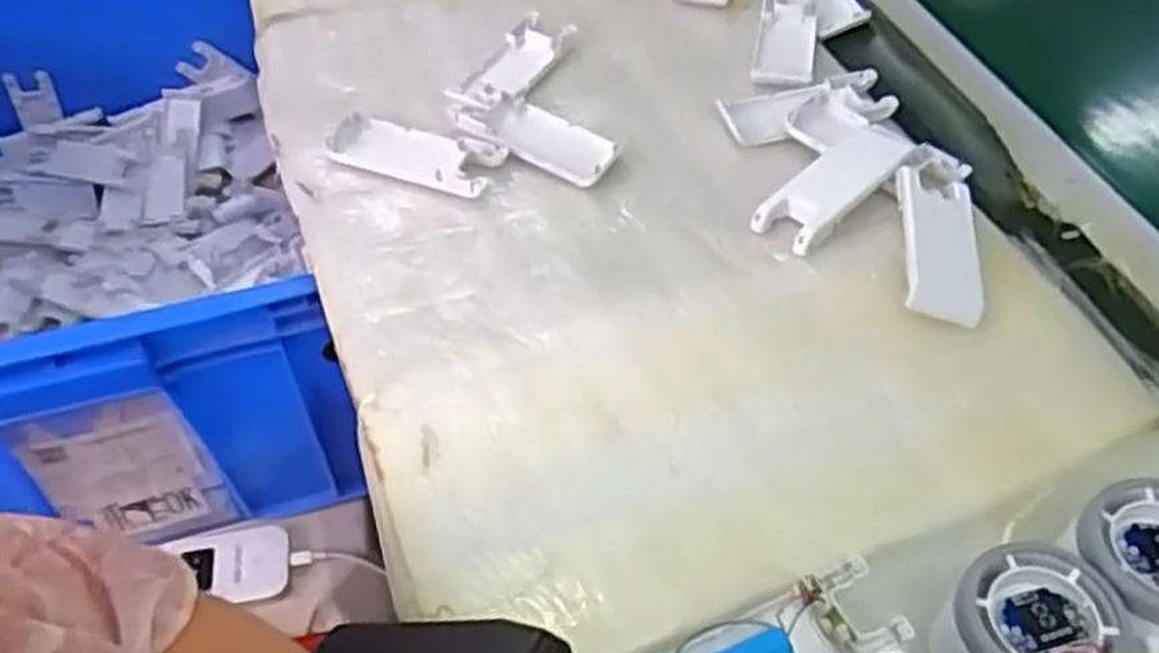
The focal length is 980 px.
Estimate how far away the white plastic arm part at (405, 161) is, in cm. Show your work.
Opposite edges: (326, 141), (488, 181)
Physical span ~ 10.0 cm
Span in the image = sqrt((488 - 326)**2 + (181 - 141)**2) = 167 px
Distance from the camera = focal length * physical span / span in the image = 980 * 10.0 / 167 = 58.7 cm
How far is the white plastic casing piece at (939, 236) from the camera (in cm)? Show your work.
Opposite edges: (920, 167), (933, 318)
Physical span ~ 8.1 cm
Span in the image = sqrt((933 - 920)**2 + (318 - 167)**2) = 152 px
Distance from the camera = focal length * physical span / span in the image = 980 * 8.1 / 152 = 52.2 cm
